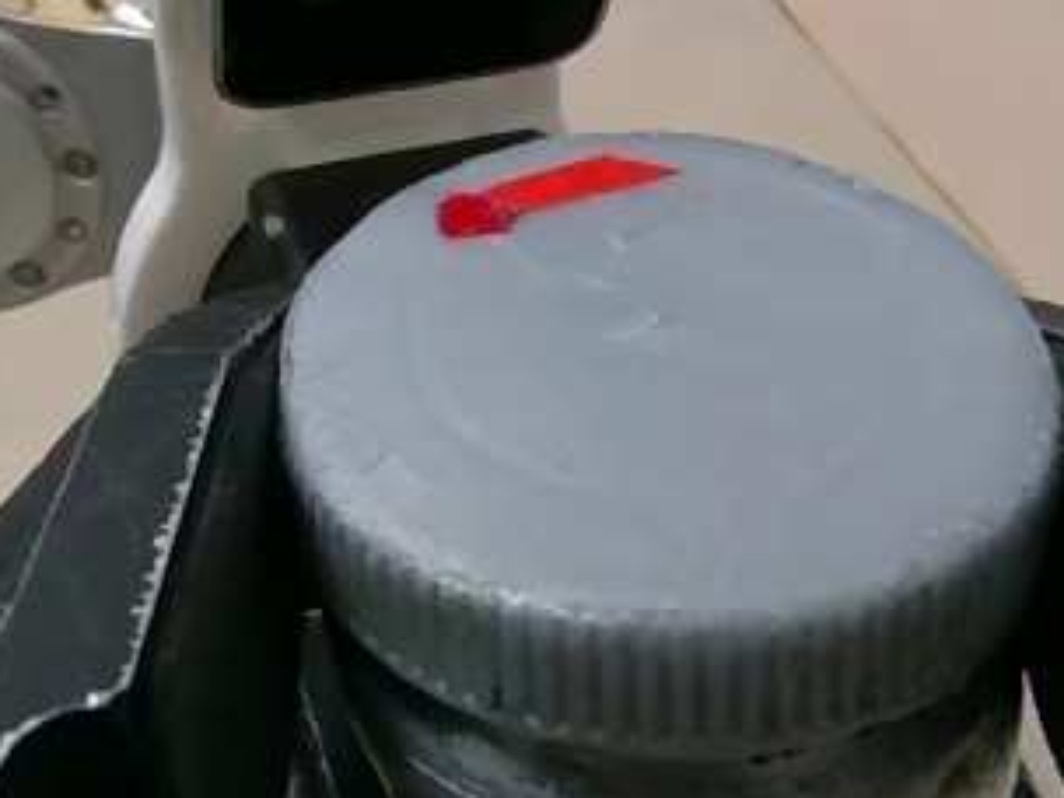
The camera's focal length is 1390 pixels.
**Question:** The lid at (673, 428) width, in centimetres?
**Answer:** 4.3 centimetres

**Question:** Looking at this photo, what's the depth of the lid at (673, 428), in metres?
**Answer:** 0.077 metres

